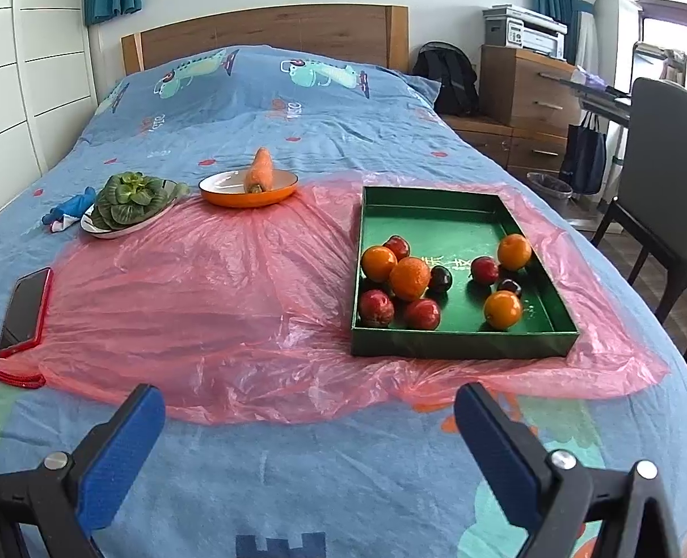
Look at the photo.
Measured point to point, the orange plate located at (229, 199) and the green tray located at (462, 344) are 39.9 centimetres apart.
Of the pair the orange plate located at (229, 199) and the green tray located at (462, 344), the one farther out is the orange plate.
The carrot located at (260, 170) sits 55.6 centimetres from the camera.
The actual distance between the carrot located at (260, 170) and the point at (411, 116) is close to 82.0 centimetres.
